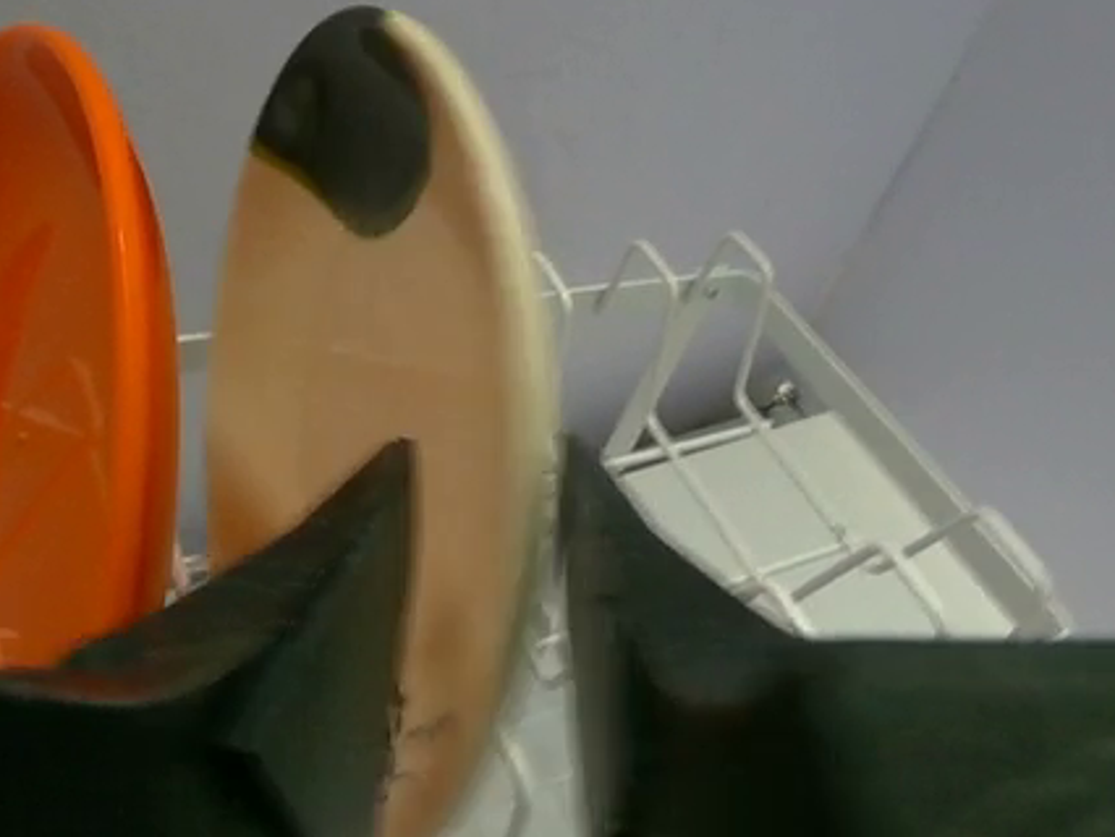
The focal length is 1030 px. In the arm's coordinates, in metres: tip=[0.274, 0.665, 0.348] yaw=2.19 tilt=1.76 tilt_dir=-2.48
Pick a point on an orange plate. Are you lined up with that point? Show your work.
Orange plate: at (3, 495)
Spot straight below the gripper: (483, 467)
Gap right in the picture ≈ -0.083 m
Gap up in the picture ≈ 0.028 m (measured in the arm's xy plane; from this camera angle, the point appears below the landing spot)
Picture right, in the arm's axes = (cos(yaw), sin(yaw)) = (cos(2.19), sin(2.19)) = (-0.580, 0.814)
Picture up, in the arm's axes = (-sin(yaw), cos(yaw)) = (-0.814, -0.580)
Move = gap right × picture right + gap up × picture up = -0.083 × (-0.580, 0.814) + 0.028 × (-0.814, -0.580) = (0.025, -0.084) m
Goal = tip + move = (0.274, 0.665) + (0.025, -0.084) = (0.299, 0.581) m
Length of the move = √(0.025² + (-0.084)²) = 0.088 m
Lined up (within 0.02 m)? 0.088 ≥ 0.02, so no
